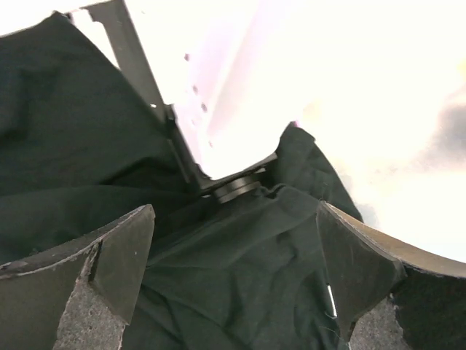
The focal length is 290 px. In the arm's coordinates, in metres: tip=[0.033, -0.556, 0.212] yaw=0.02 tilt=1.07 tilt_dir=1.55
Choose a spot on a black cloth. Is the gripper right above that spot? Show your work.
Black cloth: at (235, 276)
Where the gripper would land: (226, 222)
Offset right in the image ~ 0.011 m
Offset up in the image ~ -0.062 m
Image right, in the arm's axes = (cos(yaw), sin(yaw)) = (cos(0.02), sin(0.02)) = (1.000, 0.020)
Image up, in the arm's axes = (-sin(yaw), cos(yaw)) = (-0.020, 1.000)
Move = offset right * image right + offset up * image up = 0.011 * (1.000, 0.020) + (-0.062) * (-0.020, 1.000) = (0.012, -0.062) m
New position = tip + move = (0.033, -0.556) + (0.012, -0.062) = (0.045, -0.618) m
Length of the move = sqrt(0.012**2 + (-0.062)**2) = 0.063 m
Lined up (within 0.02 m)? 0.063 >= 0.02, so no
